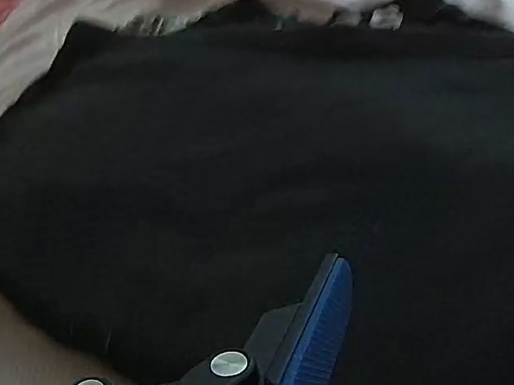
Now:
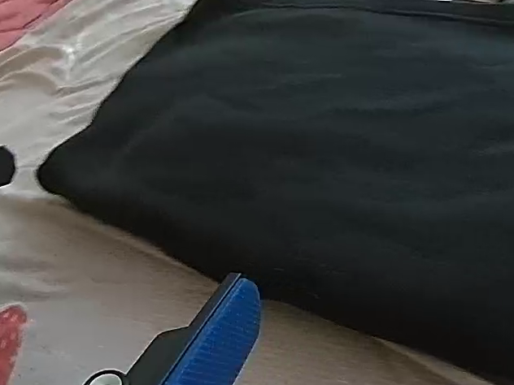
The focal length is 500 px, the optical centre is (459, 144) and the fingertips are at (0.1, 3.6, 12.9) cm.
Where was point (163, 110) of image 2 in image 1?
[18, 171]
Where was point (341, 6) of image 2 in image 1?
[177, 43]
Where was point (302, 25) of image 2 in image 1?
[140, 68]
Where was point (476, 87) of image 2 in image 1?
[280, 128]
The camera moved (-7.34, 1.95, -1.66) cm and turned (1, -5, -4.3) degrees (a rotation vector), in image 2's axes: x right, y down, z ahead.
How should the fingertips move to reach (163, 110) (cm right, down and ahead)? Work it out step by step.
In image 1: (18, 171)
Lens distortion: too large to triangulate
Depth by eye ≈ 24.6 cm
Right of the camera ≈ -16.7 cm
Down from the camera ≈ -1.9 cm
From the fingertips = (right, down, depth) - fingertips = (-16.7, -1.9, 24.6) - (0.1, 3.6, 12.9) = (-16.8, -5.5, 11.7) cm
Would the fingertips close on that exact spot? no
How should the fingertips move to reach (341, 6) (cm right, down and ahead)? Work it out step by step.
In image 1: (177, 43)
Lens distortion: too large to triangulate
Depth by eye ≈ 32.6 cm
Right of the camera ≈ -8.0 cm
Down from the camera ≈ -9.5 cm
From the fingertips = (right, down, depth) - fingertips = (-8.0, -9.5, 32.6) - (0.1, 3.6, 12.9) = (-8.1, -13.1, 19.7) cm
Would the fingertips close on that exact spot? no
